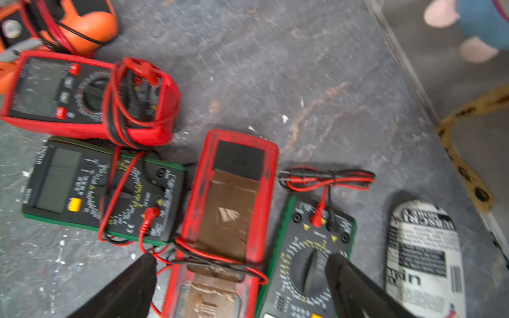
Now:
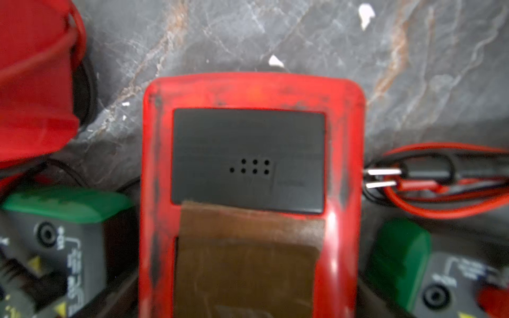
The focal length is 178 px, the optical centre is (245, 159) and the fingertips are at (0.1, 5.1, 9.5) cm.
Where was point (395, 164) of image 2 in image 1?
[288, 170]
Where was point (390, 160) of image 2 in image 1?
[287, 169]
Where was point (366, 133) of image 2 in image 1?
[280, 160]
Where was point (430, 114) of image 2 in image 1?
[306, 157]
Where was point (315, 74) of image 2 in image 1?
[264, 136]
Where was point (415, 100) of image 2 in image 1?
[301, 151]
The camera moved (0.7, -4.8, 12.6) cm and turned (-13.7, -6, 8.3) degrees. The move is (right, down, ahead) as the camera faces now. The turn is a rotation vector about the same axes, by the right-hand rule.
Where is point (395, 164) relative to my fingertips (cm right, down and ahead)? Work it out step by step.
In image 1: (288, 170)
Lens distortion: small
With the camera's turn undone = (288, 170) rotated by (13.7, 6, -8.3) degrees = (307, 119)
Disparity in x = 307 − 395 = -88 px
Pixels from centre = 307 − 245 = 62 px
Depth = (focal length × move right − pixels from centre × move ahead) ÷ disparity = (178 × 0.7 − 62 × 12.6) ÷ (-88) = (124.6 − 781.2) ÷ (-88) = -656.6 ÷ (-88) = 7.5 cm
Right of the camera = (x − centre x) × depth ÷ focal length = (395 − 245) × 7.5 ÷ 178 = 6.3 cm
Down from the camera = (y − centre y) × depth ÷ focal length = (164 − 159) × 7.5 ÷ 178 = 0.2 cm
From the fingertips = (right, down, depth) − fingertips = (6.3, 0.2, 7.5) − (0.1, 5.1, 9.5) = (6.2, -4.9, -2.0) cm
Between the fingers? no
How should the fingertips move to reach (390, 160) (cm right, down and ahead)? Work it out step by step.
In image 1: (287, 169)
Lens distortion: small
With the camera's turn undone = (287, 169) rotated by (13.7, 6, -8.3) degrees = (306, 118)
Disparity in x = 306 − 390 = -84 px
Pixels from centre = 306 − 245 = 61 px
Depth = (focal length × move right − pixels from centre × move ahead) ÷ disparity = (178 × 0.7 − 61 × 12.6) ÷ (-84) = (124.6 − 768.6) ÷ (-84) = -644 ÷ (-84) = 7.7 cm
Right of the camera = (x − centre x) × depth ÷ focal length = (390 − 245) × 7.7 ÷ 178 = 6.3 cm
Down from the camera = (y − centre y) × depth ÷ focal length = (160 − 159) × 7.7 ÷ 178 = 0.0 cm
From the fingertips = (right, down, depth) − fingertips = (6.3, 0.0, 7.7) − (0.1, 5.1, 9.5) = (6.2, -5.1, -1.8) cm
Between the fingers? no
